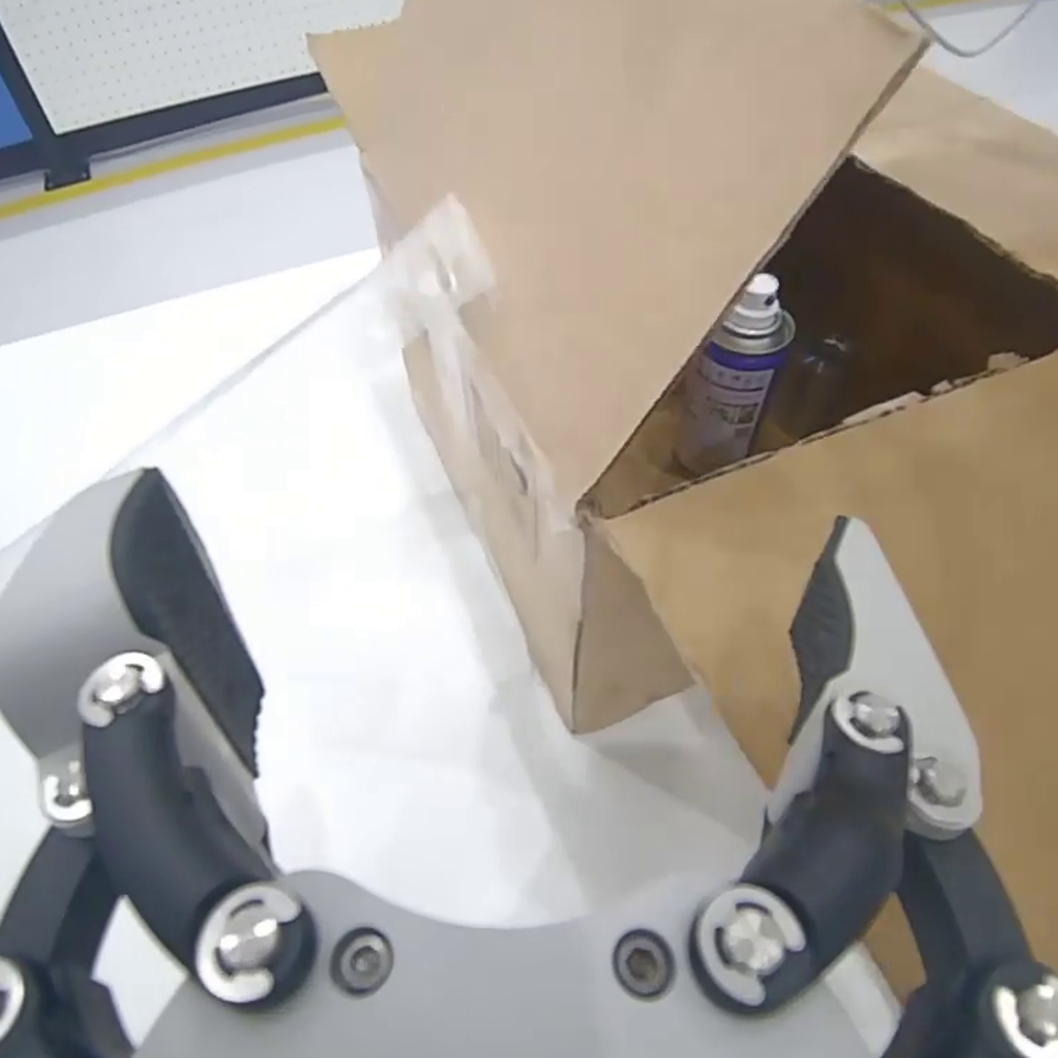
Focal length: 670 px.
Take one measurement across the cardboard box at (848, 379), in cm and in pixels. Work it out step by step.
True size ≈ 30.9 cm
Opposite edges: (655, 699), (1009, 115)
Size in the image = √((1009 - 655)² + (699 - 115)²) = 683 px
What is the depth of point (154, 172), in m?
2.049
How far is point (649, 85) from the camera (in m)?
0.161
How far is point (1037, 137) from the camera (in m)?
0.283
